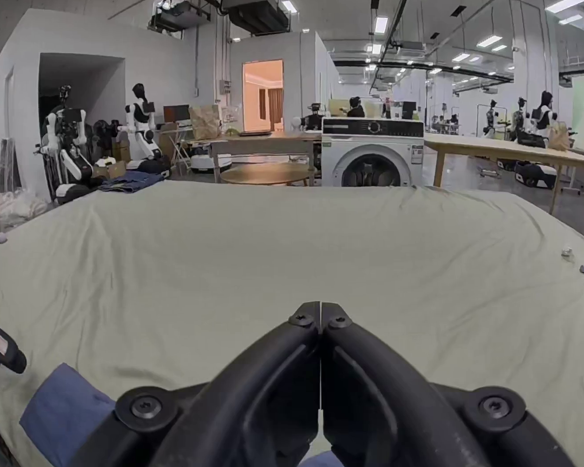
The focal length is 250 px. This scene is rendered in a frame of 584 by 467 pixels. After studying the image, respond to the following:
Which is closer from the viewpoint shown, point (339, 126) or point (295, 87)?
point (339, 126)

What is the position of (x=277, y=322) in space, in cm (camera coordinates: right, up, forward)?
(-2.2, -13.0, 35.7)

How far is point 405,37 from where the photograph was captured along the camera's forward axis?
603.8 cm

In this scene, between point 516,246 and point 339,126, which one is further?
point 339,126

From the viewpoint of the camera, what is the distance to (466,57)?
5.175 m

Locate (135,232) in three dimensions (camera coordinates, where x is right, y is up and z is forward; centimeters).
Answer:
(-44.1, -1.2, 62.9)

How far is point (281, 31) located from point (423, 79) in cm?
446.0

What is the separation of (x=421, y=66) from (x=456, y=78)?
119.2 cm

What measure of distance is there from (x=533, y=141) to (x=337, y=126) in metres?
1.665

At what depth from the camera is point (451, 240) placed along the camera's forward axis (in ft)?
1.708

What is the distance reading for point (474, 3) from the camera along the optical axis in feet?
13.557

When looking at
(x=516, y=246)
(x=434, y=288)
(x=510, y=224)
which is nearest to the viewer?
(x=434, y=288)

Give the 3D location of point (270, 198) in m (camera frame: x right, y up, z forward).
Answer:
(-0.078, 0.122, 0.884)

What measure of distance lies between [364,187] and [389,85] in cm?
735.6

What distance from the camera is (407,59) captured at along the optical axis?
6.095 metres

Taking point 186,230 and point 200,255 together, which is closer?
point 200,255

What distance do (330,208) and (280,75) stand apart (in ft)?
21.749

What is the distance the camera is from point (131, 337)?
12.26 inches

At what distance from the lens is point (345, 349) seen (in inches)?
3.24

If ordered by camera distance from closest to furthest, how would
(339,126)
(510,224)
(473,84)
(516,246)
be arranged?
(516,246) < (510,224) < (339,126) < (473,84)

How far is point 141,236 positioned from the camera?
1.997 ft

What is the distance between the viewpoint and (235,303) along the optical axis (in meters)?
0.396

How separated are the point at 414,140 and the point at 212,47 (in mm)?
6074
